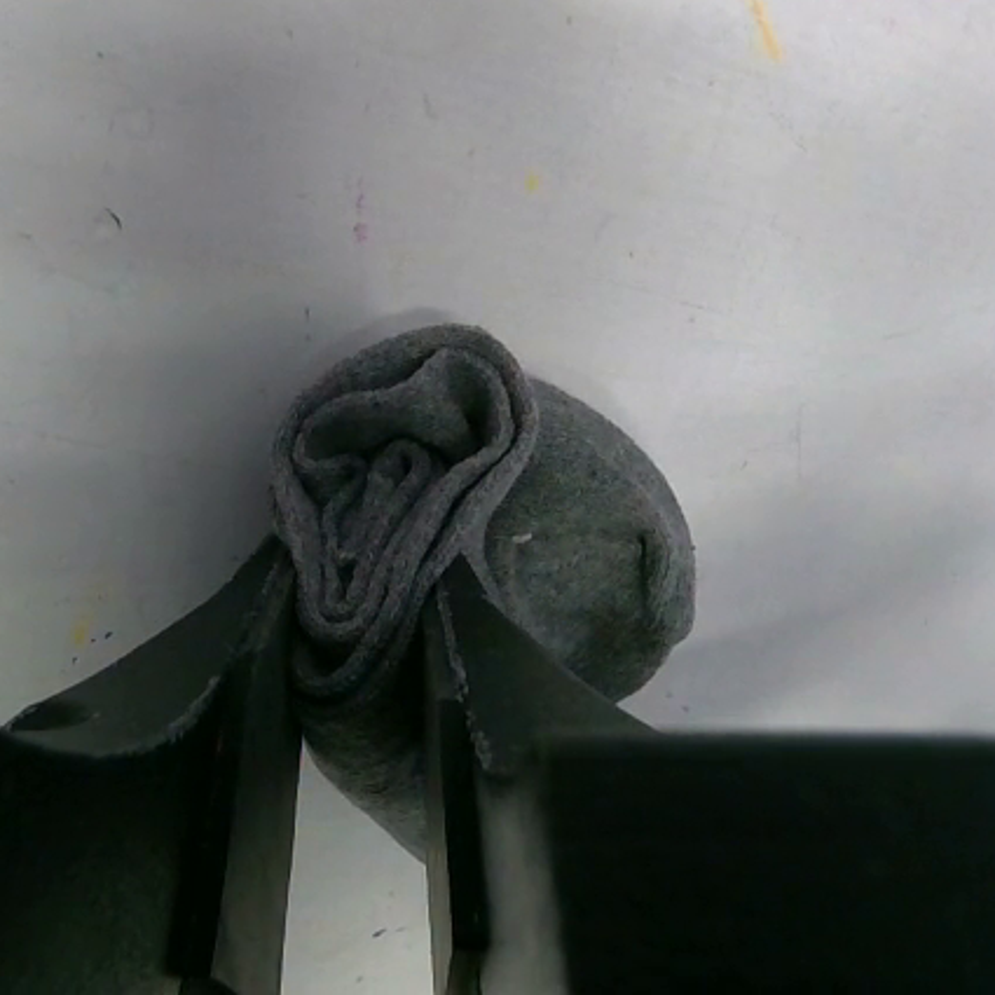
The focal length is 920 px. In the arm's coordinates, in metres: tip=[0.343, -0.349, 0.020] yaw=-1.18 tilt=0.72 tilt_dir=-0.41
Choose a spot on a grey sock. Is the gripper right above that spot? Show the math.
Grey sock: at (420, 457)
Going straight down, the gripper lands at: (337, 521)
Gap right in the image ≈ 0.001 m
Gap up in the image ≈ 0.021 m
Image right, in the arm's axes = (cos(yaw), sin(yaw)) = (cos(-1.18), sin(-1.18)) = (0.381, -0.925)
Image up, in the arm's axes = (-sin(yaw), cos(yaw)) = (0.925, 0.381)
Move = gap right · image right + gap up · image up = 0.001 · (0.381, -0.925) + 0.021 · (0.925, 0.381) = (0.020, 0.007) m
New position = tip + move = (0.343, -0.349) + (0.020, 0.007) = (0.363, -0.342) m
Length of the move = √(0.020² + 0.007²) = 0.021 m
Lined up (within 0.02 m)? 0.021 ≥ 0.02, so no
